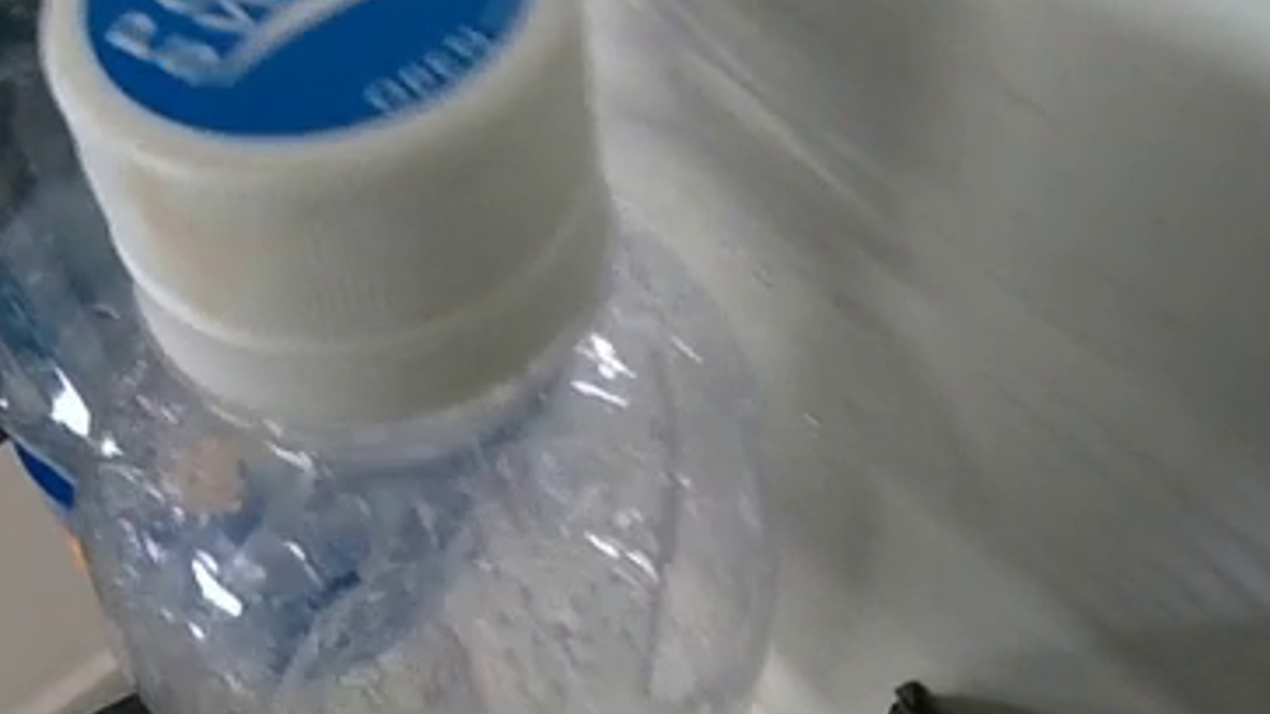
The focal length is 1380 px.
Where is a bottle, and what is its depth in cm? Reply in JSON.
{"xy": [425, 537], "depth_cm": 9.0}
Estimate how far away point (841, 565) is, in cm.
13.5
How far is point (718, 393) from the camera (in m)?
0.110
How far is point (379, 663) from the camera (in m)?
0.095
